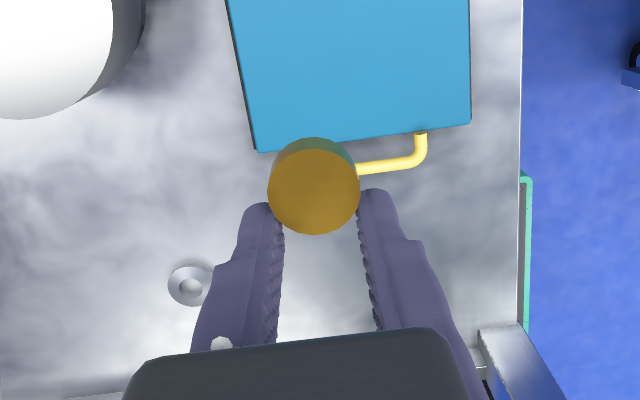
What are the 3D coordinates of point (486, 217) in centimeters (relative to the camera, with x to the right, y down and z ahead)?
(12.2, 1.3, 37.4)

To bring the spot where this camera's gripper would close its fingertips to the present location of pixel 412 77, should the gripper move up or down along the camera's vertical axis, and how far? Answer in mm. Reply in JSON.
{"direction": "up", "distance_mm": 79}

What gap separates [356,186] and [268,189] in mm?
26

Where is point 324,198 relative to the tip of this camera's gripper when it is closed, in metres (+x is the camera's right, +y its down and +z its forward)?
(0.002, -0.007, -0.016)

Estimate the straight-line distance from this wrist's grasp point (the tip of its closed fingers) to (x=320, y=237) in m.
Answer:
0.21

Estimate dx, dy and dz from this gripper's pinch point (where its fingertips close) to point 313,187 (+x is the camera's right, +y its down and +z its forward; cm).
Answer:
(-0.2, -1.0, -1.7)

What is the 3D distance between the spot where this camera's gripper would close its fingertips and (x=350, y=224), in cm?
20.7

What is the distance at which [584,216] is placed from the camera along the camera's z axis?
1339mm

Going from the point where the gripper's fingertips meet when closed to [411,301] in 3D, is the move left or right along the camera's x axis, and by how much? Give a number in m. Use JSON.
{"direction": "right", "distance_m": 0.019}

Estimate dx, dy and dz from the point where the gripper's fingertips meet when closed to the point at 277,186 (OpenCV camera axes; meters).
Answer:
(-0.012, -0.010, -0.018)

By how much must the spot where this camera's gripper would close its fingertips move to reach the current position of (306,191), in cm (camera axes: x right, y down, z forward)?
(-0.4, -0.9, -1.7)

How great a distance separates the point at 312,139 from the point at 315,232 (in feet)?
0.09

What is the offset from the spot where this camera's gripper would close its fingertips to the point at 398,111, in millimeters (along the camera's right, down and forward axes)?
(48, -60, 143)

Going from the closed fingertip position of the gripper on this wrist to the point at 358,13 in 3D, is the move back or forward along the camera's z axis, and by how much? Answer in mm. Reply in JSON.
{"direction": "forward", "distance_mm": 120}

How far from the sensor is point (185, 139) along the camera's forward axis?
0.34m

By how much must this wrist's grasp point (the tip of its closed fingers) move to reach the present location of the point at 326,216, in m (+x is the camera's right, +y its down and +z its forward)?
(0.002, -0.001, -0.014)

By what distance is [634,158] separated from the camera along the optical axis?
50.30 inches

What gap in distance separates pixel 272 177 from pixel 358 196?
0.03 meters

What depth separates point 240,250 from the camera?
0.14 metres

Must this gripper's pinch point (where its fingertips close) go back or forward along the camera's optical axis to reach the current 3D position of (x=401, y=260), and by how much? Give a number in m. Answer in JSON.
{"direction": "back", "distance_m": 0.048}
